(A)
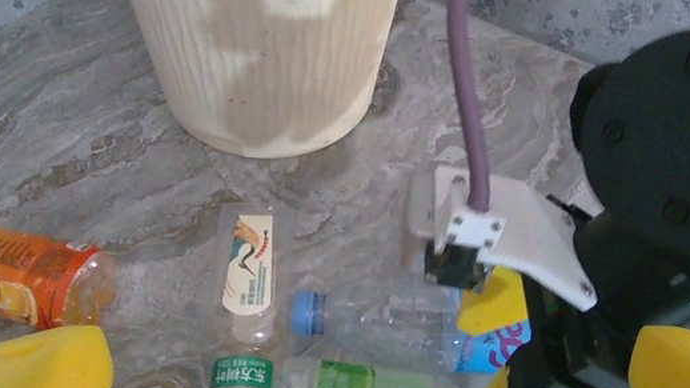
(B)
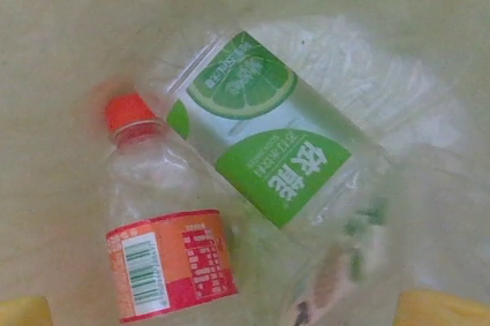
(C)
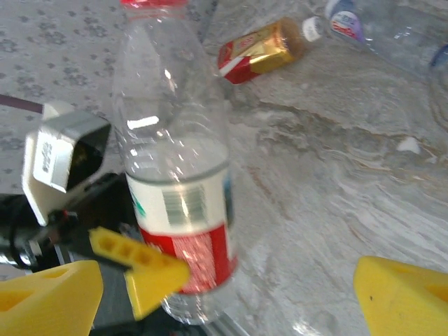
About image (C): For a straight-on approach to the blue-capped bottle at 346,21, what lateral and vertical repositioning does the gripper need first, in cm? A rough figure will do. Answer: Slide 15 cm to the right and 9 cm up.
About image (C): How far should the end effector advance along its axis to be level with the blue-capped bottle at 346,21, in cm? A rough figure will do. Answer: 31 cm from the fingertips.
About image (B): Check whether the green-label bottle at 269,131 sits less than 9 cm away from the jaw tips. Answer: no
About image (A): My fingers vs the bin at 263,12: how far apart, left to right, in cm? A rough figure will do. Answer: 7 cm to the left to line up with the bin at 263,12.
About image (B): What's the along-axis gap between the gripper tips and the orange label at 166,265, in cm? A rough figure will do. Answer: It's 9 cm.
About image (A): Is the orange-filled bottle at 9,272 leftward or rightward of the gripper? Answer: My answer: left.
